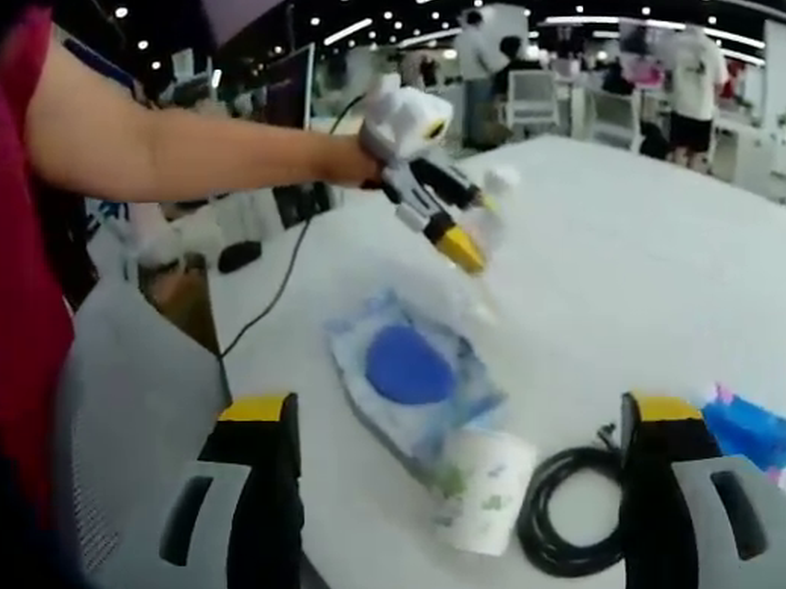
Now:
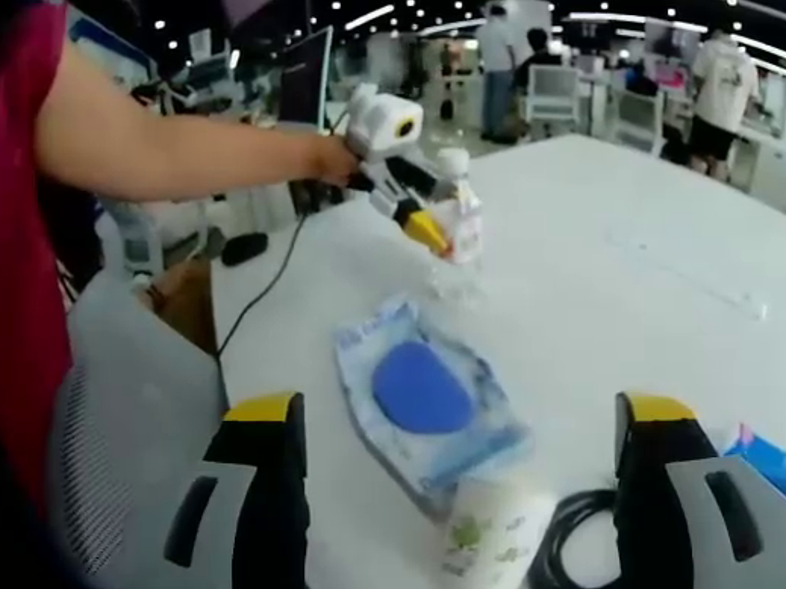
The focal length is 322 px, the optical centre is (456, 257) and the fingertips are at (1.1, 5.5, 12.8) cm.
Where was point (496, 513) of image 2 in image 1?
[478, 462]
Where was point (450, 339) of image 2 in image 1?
[434, 322]
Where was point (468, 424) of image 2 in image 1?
[451, 394]
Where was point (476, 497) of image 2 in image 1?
[458, 447]
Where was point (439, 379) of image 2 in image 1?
[424, 355]
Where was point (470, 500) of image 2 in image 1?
[453, 453]
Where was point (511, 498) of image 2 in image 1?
[491, 449]
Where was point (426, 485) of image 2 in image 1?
[414, 449]
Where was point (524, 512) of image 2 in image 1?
[504, 460]
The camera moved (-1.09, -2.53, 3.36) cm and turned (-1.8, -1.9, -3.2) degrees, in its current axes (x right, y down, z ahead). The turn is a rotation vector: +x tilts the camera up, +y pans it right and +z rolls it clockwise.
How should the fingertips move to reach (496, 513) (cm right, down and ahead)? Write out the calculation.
Same point in image 1: (478, 462)
Lens distortion: too large to triangulate
Depth: about 14.0 cm
Right of the camera: about 2.3 cm
Down from the camera: about 14.6 cm
From the fingertips = (right, down, depth) - fingertips = (2.3, 14.6, 14.0) - (1.1, 5.5, 12.8) = (1.2, 9.1, 1.2) cm
Between the fingers? no
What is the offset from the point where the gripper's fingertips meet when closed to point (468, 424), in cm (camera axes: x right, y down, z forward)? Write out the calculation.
Same point in image 1: (451, 394)
Lens distortion: too large to triangulate
Depth: about 24.4 cm
Right of the camera: about 1.0 cm
Down from the camera: about 14.0 cm
From the fingertips = (right, down, depth) - fingertips = (1.0, 14.0, 24.4) - (1.1, 5.5, 12.8) = (-0.1, 8.5, 11.6) cm
Between the fingers? no
